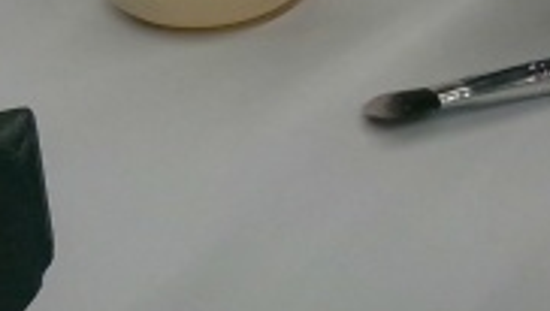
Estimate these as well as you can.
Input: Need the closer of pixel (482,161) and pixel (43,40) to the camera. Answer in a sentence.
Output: Pixel (482,161) is the nearer one.
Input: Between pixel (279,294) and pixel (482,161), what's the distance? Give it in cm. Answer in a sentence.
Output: I get 8.2cm.
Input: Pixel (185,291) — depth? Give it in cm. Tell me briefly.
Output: Estimated at 18.1cm.
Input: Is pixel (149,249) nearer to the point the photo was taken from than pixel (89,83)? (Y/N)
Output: Y
